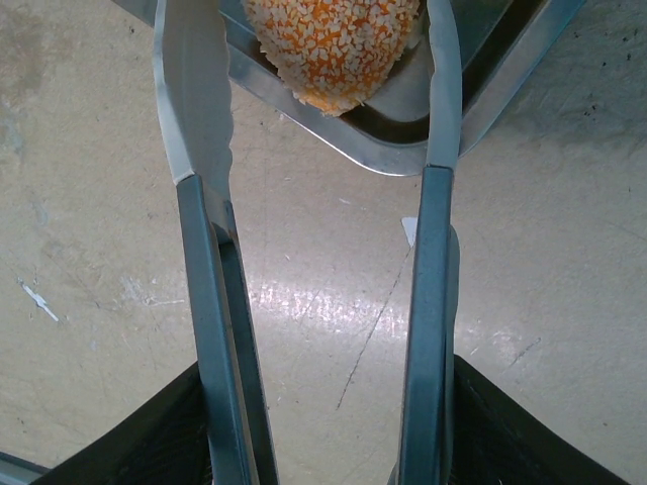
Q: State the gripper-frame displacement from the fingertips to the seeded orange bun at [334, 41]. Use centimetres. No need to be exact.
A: Right: 0 centimetres / up: 7 centimetres / forward: 6 centimetres.
